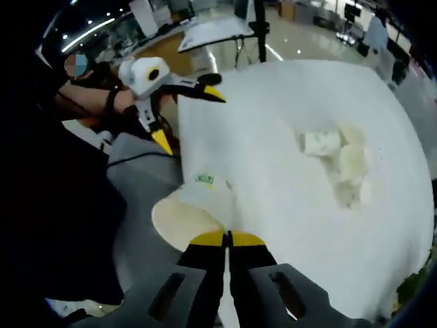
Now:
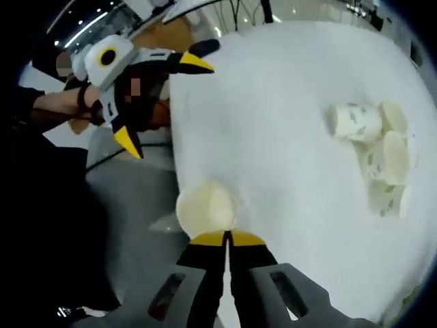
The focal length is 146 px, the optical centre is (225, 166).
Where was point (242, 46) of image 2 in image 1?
[240, 81]
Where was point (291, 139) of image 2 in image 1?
[272, 155]
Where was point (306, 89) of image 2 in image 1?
[285, 119]
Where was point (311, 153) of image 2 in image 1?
[286, 165]
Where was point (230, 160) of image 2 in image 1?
[227, 168]
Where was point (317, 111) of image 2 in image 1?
[292, 136]
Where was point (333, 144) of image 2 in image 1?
[303, 159]
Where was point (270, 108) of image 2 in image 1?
[258, 133]
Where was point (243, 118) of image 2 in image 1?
[238, 139]
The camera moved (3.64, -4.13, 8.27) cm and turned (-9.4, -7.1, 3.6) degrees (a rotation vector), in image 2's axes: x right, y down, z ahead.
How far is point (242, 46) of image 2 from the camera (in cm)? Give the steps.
Match in image 1: (240, 81)
Lens distortion: too large to triangulate
Depth ~ 28.4 cm
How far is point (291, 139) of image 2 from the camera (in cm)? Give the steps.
Match in image 1: (272, 155)
Lens distortion: too large to triangulate
Depth ~ 22.0 cm
